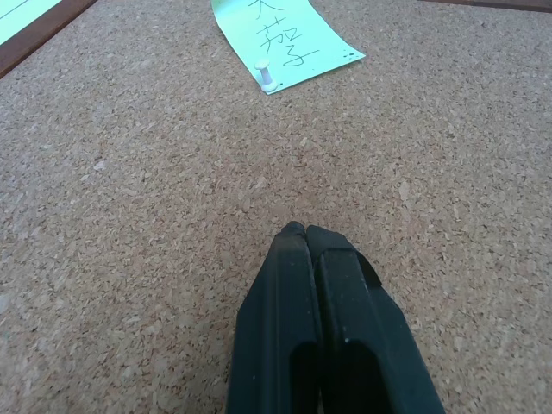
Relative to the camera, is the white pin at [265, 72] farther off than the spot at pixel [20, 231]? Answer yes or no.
Yes
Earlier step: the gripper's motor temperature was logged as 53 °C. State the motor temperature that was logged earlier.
The logged motor temperature was 53 °C.
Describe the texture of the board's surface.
Speckled, grainy cork
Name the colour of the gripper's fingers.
Black
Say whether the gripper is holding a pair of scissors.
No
